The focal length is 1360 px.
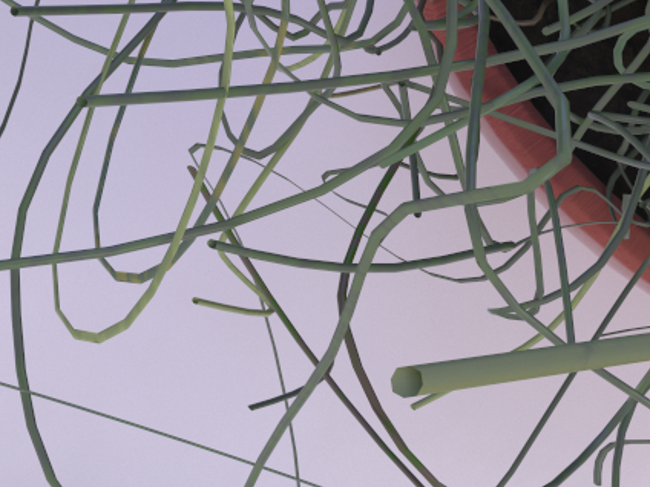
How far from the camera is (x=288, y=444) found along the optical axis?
0.33m

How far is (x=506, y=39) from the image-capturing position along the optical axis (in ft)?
0.76

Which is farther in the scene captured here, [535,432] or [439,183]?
[439,183]

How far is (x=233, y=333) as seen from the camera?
34 cm

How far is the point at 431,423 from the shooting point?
331 millimetres

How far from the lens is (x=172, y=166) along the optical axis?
13.2 inches

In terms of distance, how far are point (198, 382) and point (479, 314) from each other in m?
0.07

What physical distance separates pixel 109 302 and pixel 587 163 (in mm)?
147

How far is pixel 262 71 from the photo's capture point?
0.33 metres

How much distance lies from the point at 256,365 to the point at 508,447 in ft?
0.21

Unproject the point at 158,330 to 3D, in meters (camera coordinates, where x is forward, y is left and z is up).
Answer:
(0.34, 0.04, -0.02)

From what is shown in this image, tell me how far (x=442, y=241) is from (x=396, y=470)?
6 cm

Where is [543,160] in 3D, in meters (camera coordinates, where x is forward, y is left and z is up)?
(0.22, -0.04, 0.01)

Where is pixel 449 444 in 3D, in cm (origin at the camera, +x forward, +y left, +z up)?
(33, -3, -5)

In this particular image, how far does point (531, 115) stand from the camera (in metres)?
0.22

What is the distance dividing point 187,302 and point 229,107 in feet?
0.16

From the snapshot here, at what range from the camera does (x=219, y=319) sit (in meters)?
0.34

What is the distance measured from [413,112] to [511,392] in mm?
73

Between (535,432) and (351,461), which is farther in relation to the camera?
(351,461)

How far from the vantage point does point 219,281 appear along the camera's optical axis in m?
0.33

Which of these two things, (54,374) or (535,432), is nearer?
(535,432)
